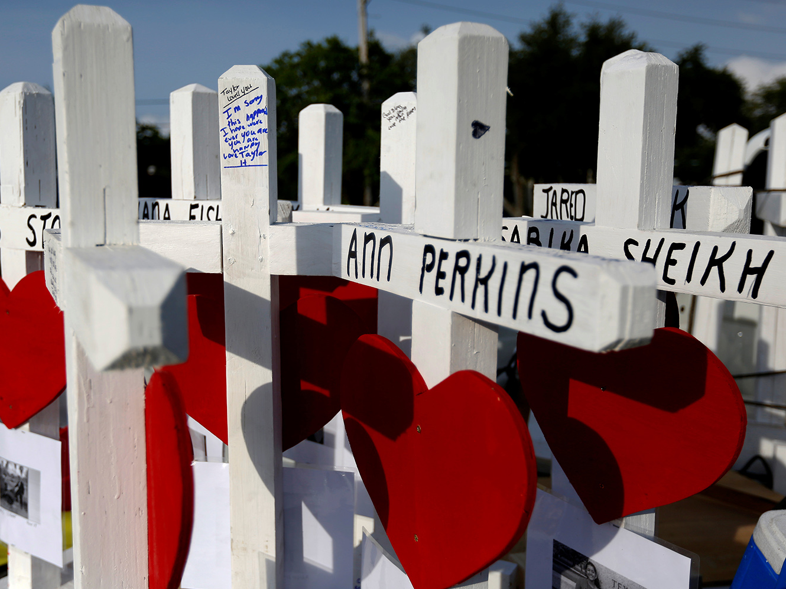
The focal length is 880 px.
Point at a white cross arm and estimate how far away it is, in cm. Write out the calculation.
Location: (480, 280)
Edges: (270, 237), (650, 312)
Apparent span = √((650 − 270)² + (312 − 237)²) = 387 px
Physical span ≈ 42.5 cm
Depth = focal length × physical span ÷ apparent span = 880 × 42.5 ÷ 387 = 96.6 cm
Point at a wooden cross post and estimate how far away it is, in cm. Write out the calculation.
Location: (636, 156)
Edges: (636, 49), (639, 528)
Apparent span = √((639 − 636)² + (528 − 49)²) = 479 px
Physical span ≈ 65.2 cm
Depth = focal length × physical span ÷ apparent span = 880 × 65.2 ÷ 479 = 119.8 cm
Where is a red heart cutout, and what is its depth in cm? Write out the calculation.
Location: (634, 418)
Edges: (524, 391), (740, 445)
Apparent span = √((740 − 524)² + (445 − 391)²) = 223 px
Physical span ≈ 31.0 cm
Depth = focal length × physical span ÷ apparent span = 880 × 31.0 ÷ 223 = 122.3 cm
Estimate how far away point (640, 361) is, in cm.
121.0
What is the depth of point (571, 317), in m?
0.89
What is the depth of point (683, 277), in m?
1.15
